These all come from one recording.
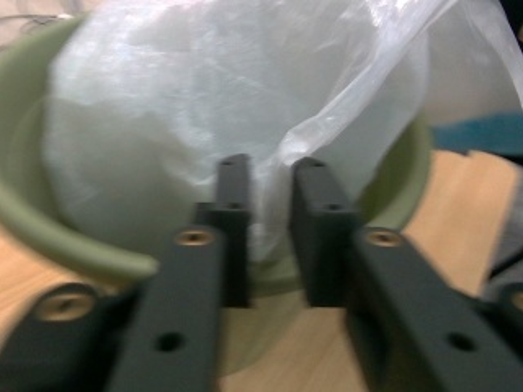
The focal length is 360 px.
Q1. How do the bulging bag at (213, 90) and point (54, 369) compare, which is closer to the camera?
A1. Point (54, 369).

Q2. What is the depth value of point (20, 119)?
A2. ~17.5 centimetres.

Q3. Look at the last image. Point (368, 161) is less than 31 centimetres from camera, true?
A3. Yes.

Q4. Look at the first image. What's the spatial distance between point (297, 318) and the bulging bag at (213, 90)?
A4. ~22.9 centimetres.

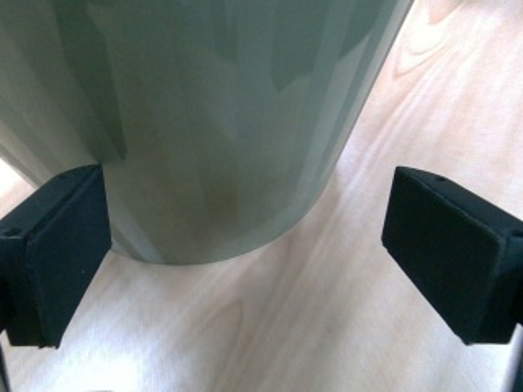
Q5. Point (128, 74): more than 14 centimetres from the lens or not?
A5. No.

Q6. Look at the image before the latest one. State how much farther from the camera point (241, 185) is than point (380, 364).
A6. ~2.5 centimetres.

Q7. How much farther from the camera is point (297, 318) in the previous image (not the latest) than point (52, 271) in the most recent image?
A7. 24.1 centimetres.

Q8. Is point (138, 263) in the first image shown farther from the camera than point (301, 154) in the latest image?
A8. No.

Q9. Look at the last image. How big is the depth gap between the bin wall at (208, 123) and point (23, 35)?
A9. ~2.6 centimetres.

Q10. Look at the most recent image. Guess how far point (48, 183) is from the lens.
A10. ~7.9 centimetres.

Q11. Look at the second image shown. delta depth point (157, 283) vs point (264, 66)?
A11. ~7.6 centimetres.

